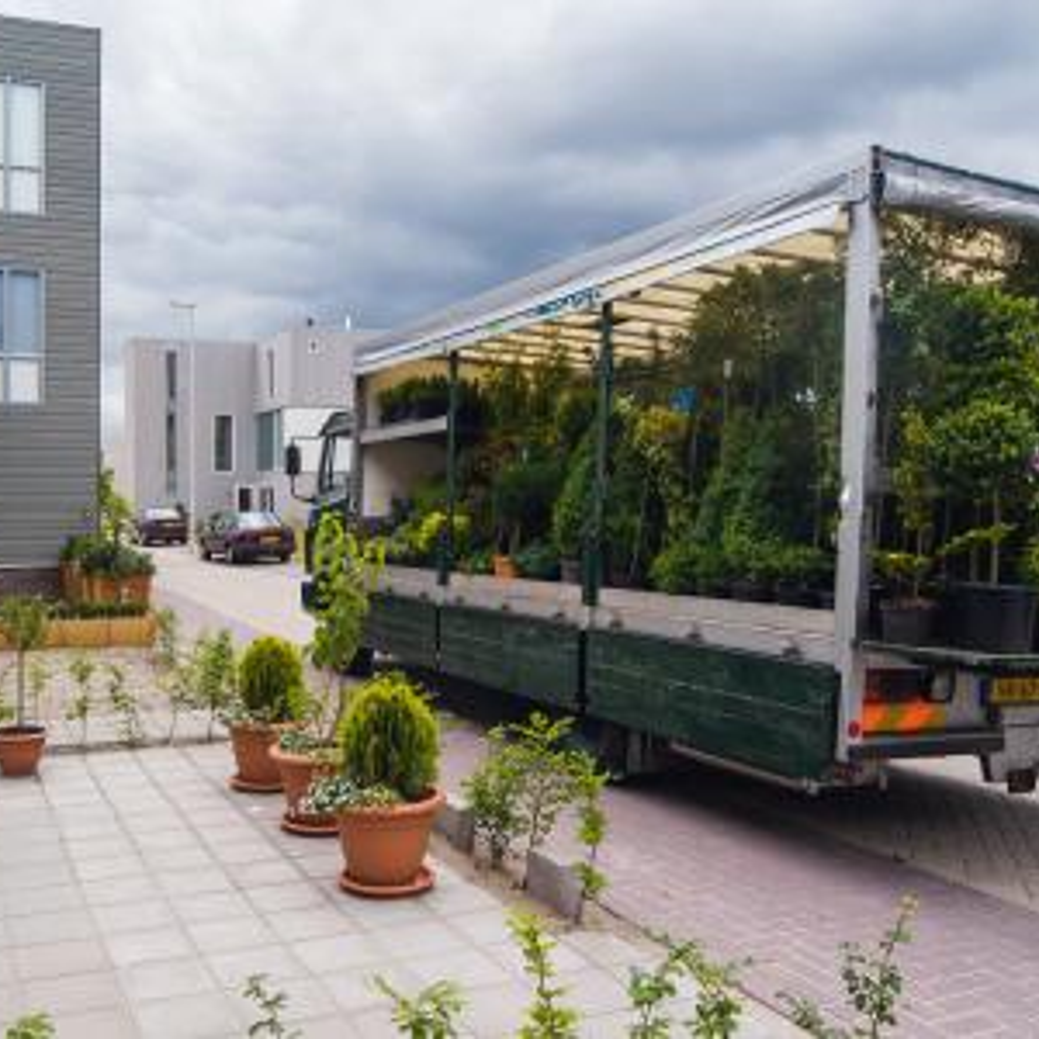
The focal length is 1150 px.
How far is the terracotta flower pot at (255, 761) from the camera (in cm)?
655.9
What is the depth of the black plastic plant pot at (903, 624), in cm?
512.1
